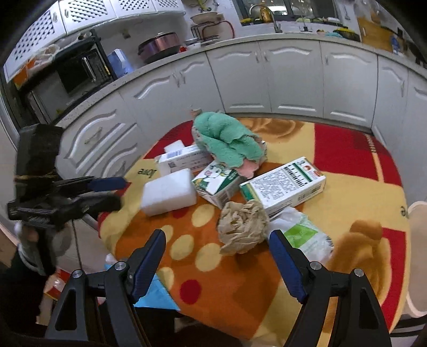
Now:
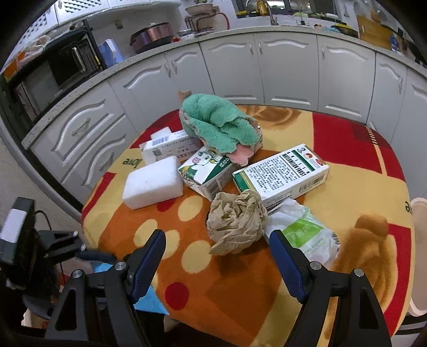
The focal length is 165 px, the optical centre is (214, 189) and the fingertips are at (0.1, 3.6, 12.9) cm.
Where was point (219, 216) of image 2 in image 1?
[228, 222]
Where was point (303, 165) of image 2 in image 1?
[301, 177]
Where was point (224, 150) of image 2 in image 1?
[232, 165]
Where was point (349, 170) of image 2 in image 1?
[347, 179]
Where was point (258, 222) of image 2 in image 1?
[261, 227]
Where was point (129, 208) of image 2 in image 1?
[146, 215]
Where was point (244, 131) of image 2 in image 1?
[250, 148]
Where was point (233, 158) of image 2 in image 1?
[240, 171]
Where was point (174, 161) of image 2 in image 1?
[188, 173]
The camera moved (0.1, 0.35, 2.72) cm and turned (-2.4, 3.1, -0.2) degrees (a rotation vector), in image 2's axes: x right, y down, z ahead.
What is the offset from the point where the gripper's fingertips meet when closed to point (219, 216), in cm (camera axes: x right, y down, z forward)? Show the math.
In image 1: (228, 222)
Lens distortion: small
Without the rotation = (228, 222) rotated by (2.4, -3.1, 0.2) degrees = (219, 215)
Shift in y = 215 - 216 = -1 px, too small to triangulate
Depth by eye ≈ 13.1 cm
Right of the camera = (x - centre x) · depth / focal length = (219 - 214) · 13.1 / 165 = 0.4 cm
Down from the camera = (y - centre y) · depth / focal length = (216 - 189) · 13.1 / 165 = 2.1 cm
From the fingertips = (right, down, depth) - fingertips = (0.4, 2.1, 13.1) - (0.1, 3.6, 12.9) = (0.3, -1.5, 0.2) cm
Between the fingers? maybe
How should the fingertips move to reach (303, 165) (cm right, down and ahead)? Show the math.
In image 1: (301, 177)
Lens distortion: too large to triangulate
Depth by eye ≈ 16.2 cm
Right of the camera ≈ 9.8 cm
Down from the camera ≈ -2.6 cm
From the fingertips = (right, down, depth) - fingertips = (9.8, -2.6, 16.2) - (0.1, 3.6, 12.9) = (9.7, -6.2, 3.3) cm
Between the fingers? no
